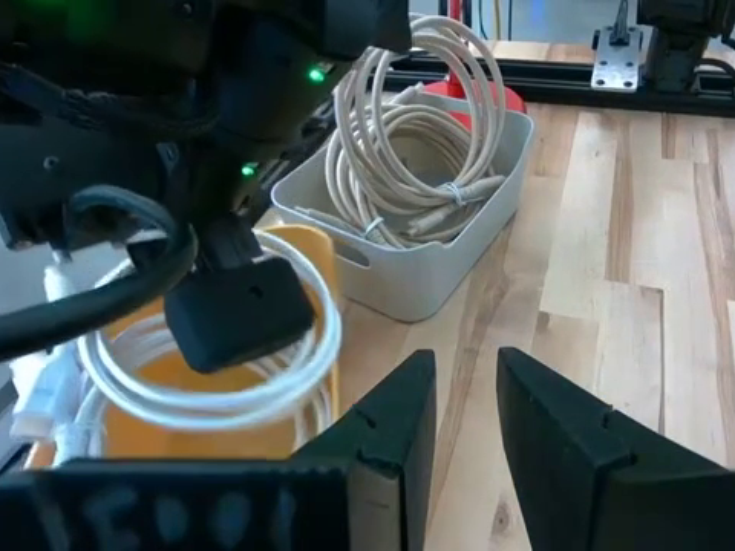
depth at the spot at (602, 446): 6.0 cm
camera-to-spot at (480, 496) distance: 27.4 cm
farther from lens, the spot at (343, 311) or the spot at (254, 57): the spot at (343, 311)
